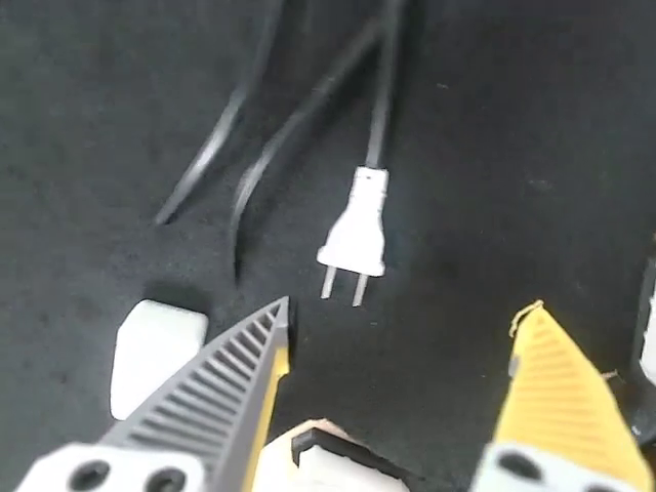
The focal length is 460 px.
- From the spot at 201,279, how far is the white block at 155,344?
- 31 millimeters
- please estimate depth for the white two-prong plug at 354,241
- 189 millimeters
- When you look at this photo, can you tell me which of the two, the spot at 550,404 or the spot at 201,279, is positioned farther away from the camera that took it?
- The spot at 201,279
